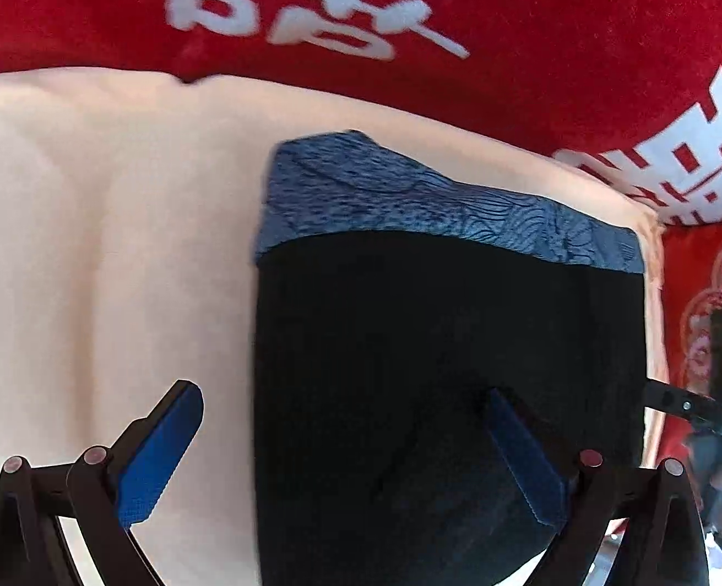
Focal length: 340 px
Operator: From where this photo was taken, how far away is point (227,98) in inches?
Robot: 6.2
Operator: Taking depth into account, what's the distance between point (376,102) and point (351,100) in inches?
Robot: 0.8
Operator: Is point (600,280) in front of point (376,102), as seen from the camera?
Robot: yes
